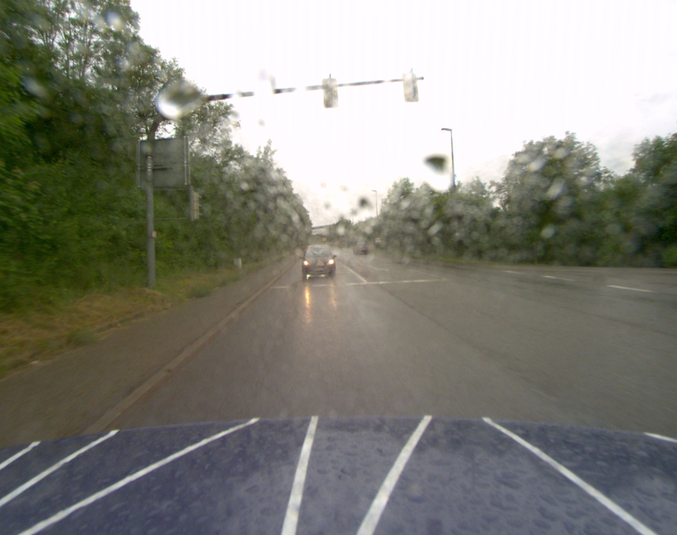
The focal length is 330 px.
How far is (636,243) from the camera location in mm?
33191

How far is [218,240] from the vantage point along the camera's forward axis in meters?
16.8

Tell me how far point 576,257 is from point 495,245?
6627 mm

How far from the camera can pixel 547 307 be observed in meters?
8.50

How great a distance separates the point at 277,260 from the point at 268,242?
6.96ft

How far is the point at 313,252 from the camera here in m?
18.3

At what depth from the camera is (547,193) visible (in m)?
26.0

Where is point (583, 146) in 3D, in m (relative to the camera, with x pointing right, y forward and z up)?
(23.27, 33.15, 11.59)

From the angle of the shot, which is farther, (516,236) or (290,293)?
(516,236)

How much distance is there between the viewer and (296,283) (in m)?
15.0

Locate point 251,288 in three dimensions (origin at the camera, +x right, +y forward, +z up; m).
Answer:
(-3.32, 12.47, -0.79)

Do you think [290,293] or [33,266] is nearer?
[33,266]

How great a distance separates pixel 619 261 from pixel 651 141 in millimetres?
19126

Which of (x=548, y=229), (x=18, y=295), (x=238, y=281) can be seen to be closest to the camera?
(x=18, y=295)

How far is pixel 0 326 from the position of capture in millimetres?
5051

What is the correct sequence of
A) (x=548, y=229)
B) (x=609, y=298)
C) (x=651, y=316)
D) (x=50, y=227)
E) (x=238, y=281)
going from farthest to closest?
(x=548, y=229)
(x=238, y=281)
(x=609, y=298)
(x=651, y=316)
(x=50, y=227)

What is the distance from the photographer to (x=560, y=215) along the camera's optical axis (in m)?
26.3

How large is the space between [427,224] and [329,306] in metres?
23.3

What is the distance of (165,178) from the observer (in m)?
9.20

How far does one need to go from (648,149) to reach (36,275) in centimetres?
3841

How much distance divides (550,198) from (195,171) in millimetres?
24795

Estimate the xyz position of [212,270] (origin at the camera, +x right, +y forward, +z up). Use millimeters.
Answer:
(-6273, 16087, -144)

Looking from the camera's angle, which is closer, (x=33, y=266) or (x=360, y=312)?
(x=33, y=266)
